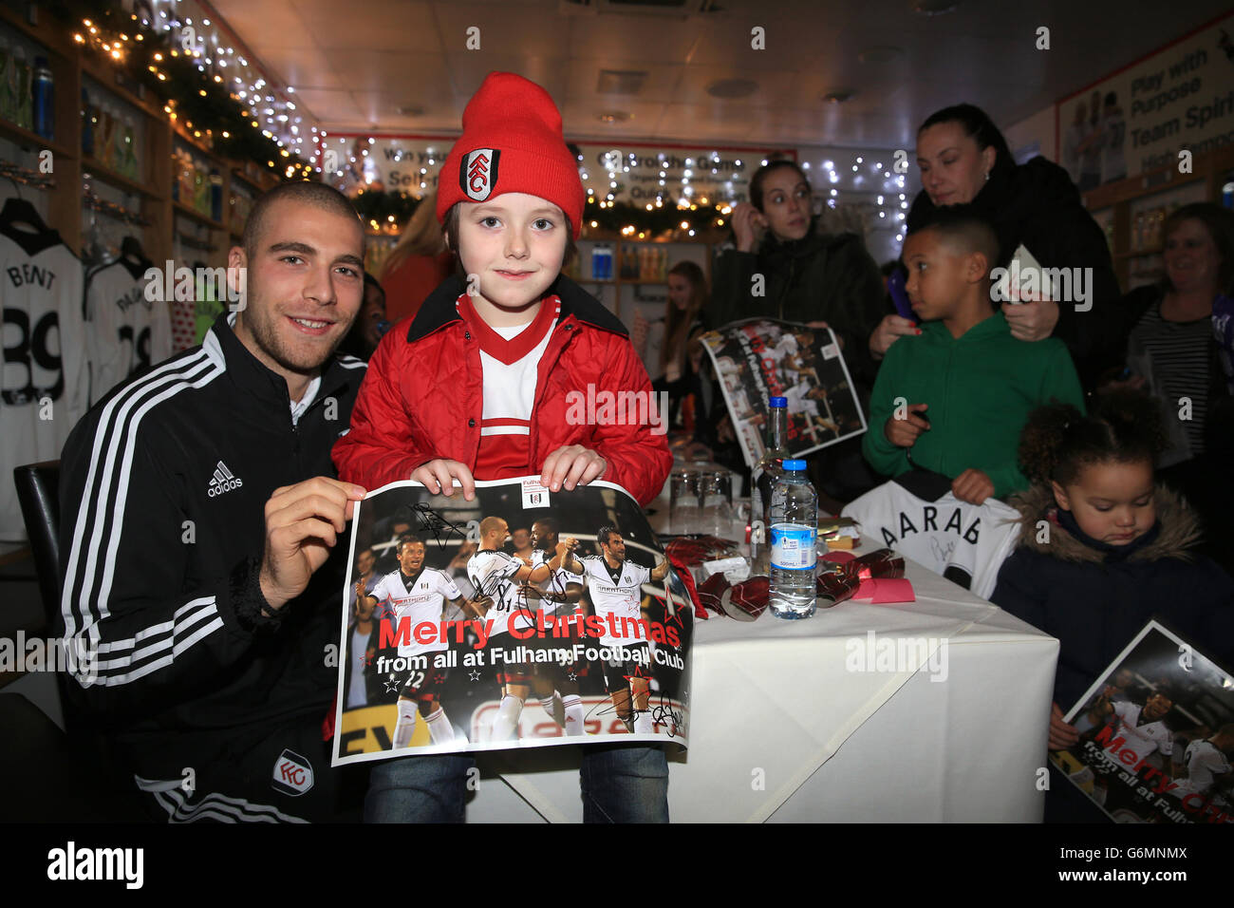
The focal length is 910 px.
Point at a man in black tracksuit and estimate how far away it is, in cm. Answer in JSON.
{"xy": [223, 534], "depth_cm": 110.9}
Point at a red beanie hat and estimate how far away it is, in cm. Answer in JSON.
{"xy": [511, 150], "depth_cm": 115.7}
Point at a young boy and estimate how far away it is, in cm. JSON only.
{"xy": [507, 388], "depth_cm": 119.7}
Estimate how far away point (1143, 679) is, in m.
1.107
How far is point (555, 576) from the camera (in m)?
0.911
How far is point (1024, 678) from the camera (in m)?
1.034
